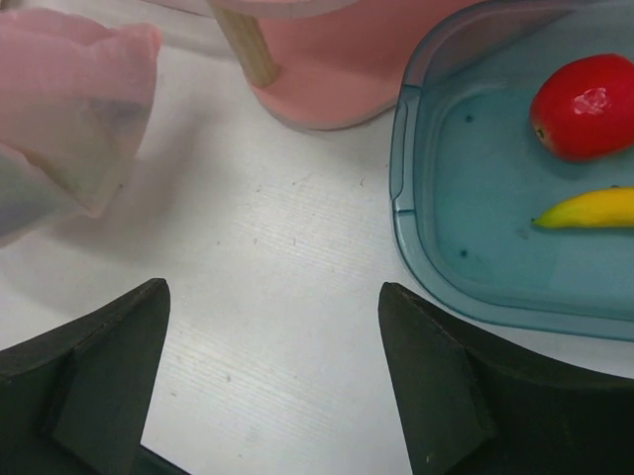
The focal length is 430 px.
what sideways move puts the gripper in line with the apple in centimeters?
Estimate: 24 cm right.
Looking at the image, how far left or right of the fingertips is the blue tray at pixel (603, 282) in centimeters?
Around 27 cm right.
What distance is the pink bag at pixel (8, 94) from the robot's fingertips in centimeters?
Approximately 23 cm.
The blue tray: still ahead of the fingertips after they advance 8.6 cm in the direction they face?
Yes.
